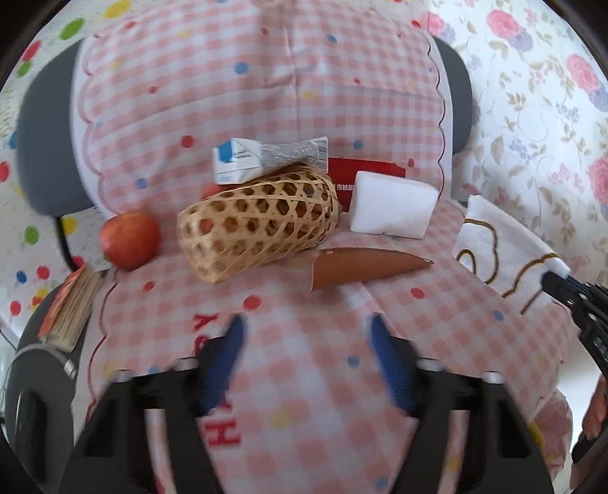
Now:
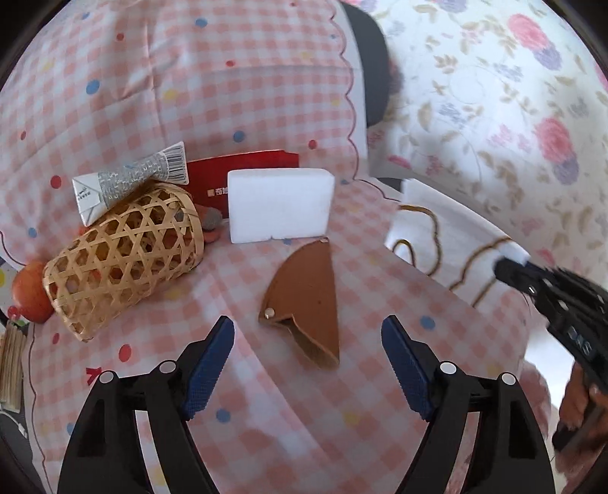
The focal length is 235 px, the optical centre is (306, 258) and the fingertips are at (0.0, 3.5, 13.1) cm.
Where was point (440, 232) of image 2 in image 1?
[499, 245]
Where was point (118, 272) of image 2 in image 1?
[274, 227]
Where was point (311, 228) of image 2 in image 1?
[415, 231]
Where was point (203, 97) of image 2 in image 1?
[335, 105]
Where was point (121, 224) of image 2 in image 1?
[278, 189]
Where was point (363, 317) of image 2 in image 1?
[437, 309]
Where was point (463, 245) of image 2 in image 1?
[516, 258]
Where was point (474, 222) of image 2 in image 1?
[527, 238]
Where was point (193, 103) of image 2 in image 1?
[327, 107]
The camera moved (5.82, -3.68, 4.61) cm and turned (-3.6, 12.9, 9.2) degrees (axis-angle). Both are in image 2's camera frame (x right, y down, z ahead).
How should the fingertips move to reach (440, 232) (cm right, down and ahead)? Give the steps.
In image 1: (499, 245)
Lens distortion: too large to triangulate
Depth ≈ 17.0 cm
Right of the camera ≈ 11.1 cm
Down from the camera ≈ -2.2 cm
From the fingertips = (right, down, depth) - fingertips = (11.1, -2.2, 17.0) - (0.0, 3.5, 13.1) = (11.1, -5.7, 3.9) cm
Would the fingertips close on that exact spot? no
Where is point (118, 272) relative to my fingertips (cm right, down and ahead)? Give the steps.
In image 1: (274, 227)
Lens distortion: too large to triangulate
Depth ≈ 12.2 cm
Right of the camera ≈ -12.8 cm
Down from the camera ≈ 0.9 cm
From the fingertips = (right, down, depth) - fingertips = (-12.8, 0.9, 12.2) - (0.0, 3.5, 13.1) = (-12.8, -2.6, -0.9) cm
Would the fingertips close on that exact spot? no
